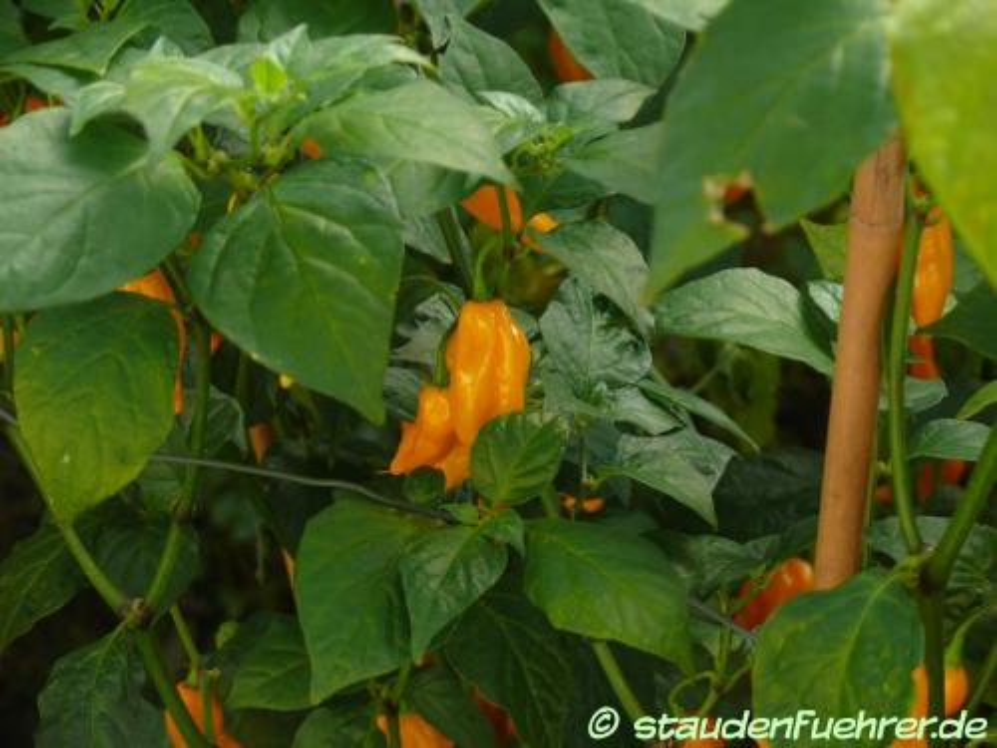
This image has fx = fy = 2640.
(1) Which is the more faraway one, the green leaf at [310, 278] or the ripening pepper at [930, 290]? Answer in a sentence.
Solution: The ripening pepper is deeper.
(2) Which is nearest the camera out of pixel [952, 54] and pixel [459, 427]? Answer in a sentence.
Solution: Pixel [952, 54] is closer.
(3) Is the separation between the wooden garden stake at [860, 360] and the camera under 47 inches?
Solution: Yes
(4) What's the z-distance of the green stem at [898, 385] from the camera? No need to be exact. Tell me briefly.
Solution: Roughly 34 inches.
